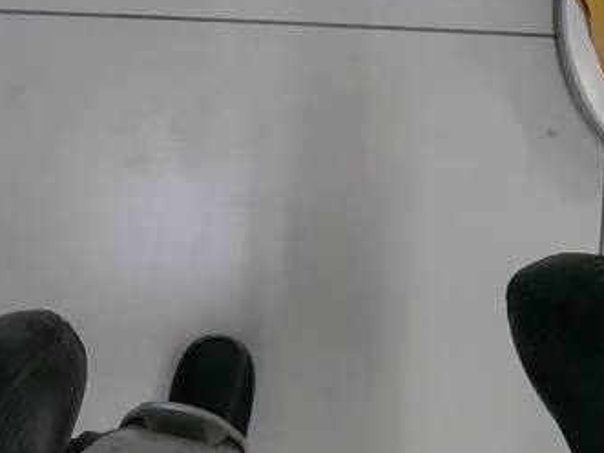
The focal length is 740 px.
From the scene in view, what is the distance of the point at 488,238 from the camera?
659 mm

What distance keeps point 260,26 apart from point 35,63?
19.5 cm

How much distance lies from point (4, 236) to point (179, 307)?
0.527 ft

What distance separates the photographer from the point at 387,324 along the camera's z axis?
649 mm

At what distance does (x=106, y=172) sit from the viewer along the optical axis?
2.035ft

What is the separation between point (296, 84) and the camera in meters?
0.65

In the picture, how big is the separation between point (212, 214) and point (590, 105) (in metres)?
0.33

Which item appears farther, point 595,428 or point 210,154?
point 210,154

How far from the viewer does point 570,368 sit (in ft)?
0.30

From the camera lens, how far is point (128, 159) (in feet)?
2.04

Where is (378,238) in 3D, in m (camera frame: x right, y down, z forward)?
(0.065, 0.011, 0.650)

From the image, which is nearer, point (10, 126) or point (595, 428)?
point (595, 428)

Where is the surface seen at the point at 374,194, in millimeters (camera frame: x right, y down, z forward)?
(62, -27, 650)

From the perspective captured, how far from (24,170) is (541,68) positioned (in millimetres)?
456

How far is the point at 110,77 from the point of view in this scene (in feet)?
2.05

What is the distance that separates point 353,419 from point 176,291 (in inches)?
7.50

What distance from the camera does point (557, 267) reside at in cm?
10.1

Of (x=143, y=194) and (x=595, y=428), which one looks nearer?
(x=595, y=428)

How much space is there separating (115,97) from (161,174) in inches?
3.00

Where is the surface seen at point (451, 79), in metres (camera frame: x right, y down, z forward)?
(0.129, -0.127, 0.663)

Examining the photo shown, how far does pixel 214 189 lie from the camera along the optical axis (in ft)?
2.07
